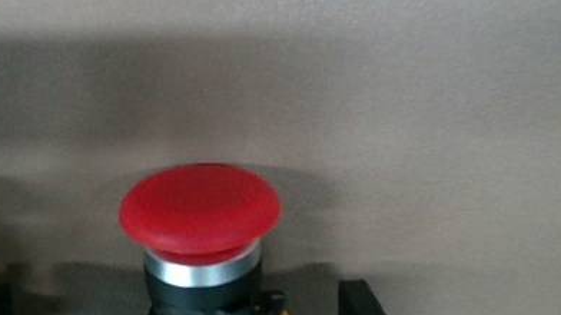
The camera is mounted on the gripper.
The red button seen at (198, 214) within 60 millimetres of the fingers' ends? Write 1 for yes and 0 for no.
1

